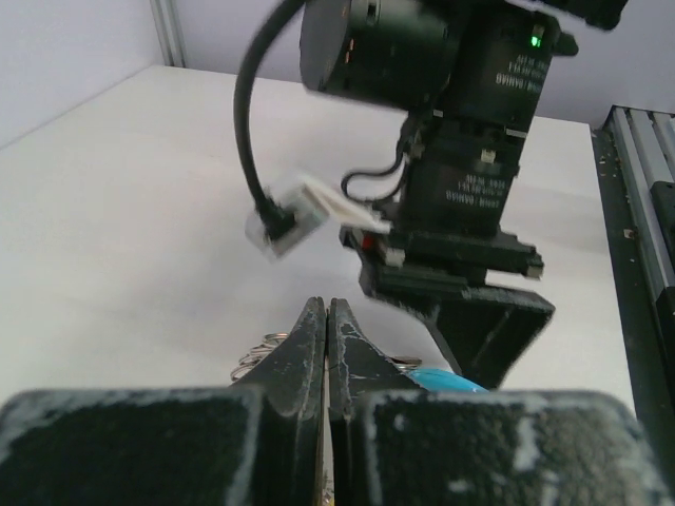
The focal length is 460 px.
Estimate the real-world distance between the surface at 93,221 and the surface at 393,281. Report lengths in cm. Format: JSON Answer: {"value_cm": 36.1}
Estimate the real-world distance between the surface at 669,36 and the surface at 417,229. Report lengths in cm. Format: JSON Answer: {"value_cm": 58.8}
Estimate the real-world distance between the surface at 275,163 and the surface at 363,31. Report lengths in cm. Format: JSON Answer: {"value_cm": 37.2}
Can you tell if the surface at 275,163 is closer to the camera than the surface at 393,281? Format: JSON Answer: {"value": false}
